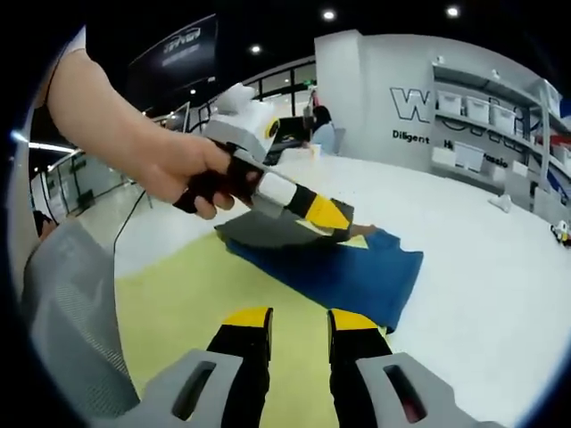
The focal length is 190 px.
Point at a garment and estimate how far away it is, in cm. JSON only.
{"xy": [324, 137], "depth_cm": 209.6}
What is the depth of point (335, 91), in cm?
216.5
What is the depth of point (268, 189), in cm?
16.0
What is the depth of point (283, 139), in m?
2.567
